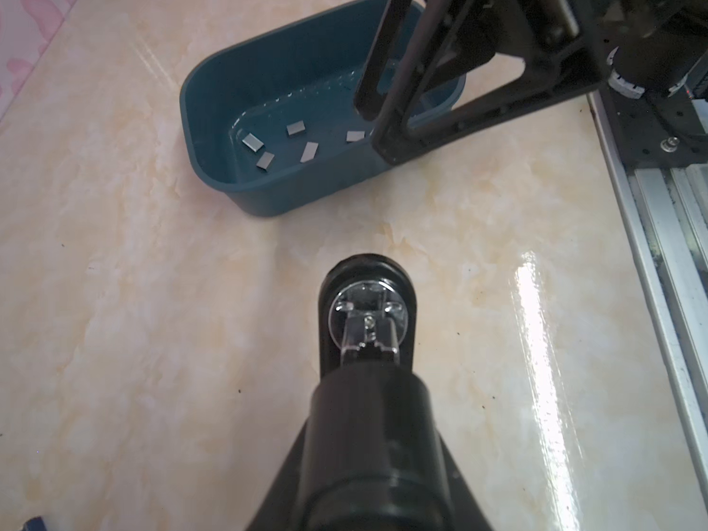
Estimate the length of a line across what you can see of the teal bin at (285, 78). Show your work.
Physical span ≈ 16.6 cm
Opposite edges: (271, 32), (332, 192)
Apparent span = √((332 − 271)² + (192 − 32)²) = 171 px
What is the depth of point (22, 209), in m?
0.350
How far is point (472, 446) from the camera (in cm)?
22.4
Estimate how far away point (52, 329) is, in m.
0.291
